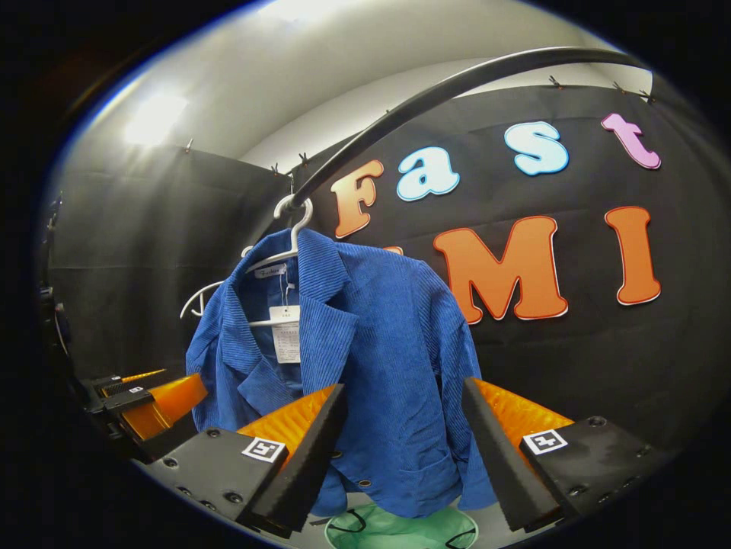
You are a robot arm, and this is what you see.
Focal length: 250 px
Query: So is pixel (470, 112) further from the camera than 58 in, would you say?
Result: no
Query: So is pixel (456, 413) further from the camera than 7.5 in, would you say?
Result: yes
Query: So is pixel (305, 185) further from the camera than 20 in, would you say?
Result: no
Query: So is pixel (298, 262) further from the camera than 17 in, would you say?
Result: no
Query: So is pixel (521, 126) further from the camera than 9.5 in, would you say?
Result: yes
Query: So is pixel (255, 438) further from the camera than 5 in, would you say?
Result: no
